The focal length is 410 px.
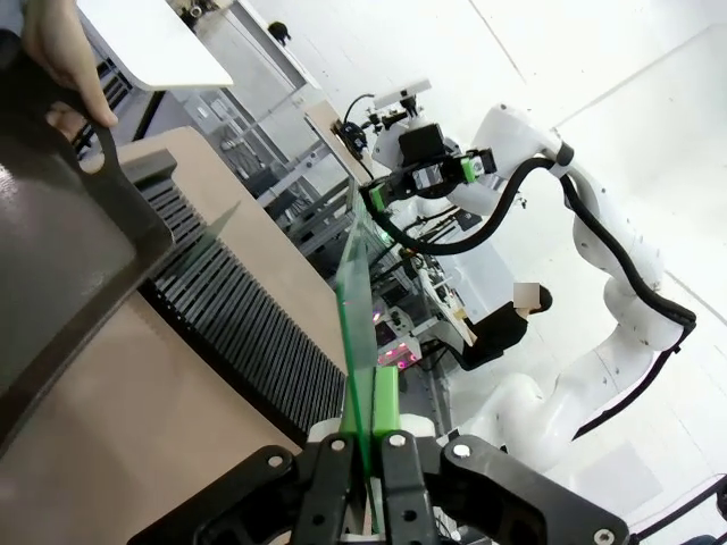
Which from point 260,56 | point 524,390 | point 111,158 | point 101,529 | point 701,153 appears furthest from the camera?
point 701,153

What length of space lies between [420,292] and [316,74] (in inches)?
92.15

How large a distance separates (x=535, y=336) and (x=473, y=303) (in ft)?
5.036

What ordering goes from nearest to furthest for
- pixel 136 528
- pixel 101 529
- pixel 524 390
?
pixel 101 529 < pixel 136 528 < pixel 524 390

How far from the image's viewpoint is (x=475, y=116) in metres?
3.681

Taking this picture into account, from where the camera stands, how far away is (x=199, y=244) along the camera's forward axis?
0.515 meters

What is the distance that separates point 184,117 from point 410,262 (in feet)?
7.012

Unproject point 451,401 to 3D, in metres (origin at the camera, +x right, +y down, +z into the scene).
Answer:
(0.848, 1.188, 3.802)

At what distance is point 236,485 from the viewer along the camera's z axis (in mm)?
92

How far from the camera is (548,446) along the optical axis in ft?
2.254

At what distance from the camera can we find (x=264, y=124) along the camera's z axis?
358.5 centimetres

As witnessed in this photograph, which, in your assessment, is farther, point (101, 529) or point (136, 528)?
point (136, 528)

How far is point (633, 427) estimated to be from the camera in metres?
2.383

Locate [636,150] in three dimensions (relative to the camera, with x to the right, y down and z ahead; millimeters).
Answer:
(3033, -1425, 3718)

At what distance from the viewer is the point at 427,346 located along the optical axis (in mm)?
3255

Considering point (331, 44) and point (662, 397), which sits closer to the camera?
point (662, 397)

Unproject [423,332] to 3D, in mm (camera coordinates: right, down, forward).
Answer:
(404, 365, 2770)

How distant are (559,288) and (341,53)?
3165 millimetres

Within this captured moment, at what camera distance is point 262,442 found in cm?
43.7

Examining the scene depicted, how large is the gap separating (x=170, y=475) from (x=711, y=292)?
388.6 cm

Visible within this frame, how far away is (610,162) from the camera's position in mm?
3826

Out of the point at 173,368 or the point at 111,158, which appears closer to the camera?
the point at 111,158

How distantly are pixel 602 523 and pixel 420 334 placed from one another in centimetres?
282.0
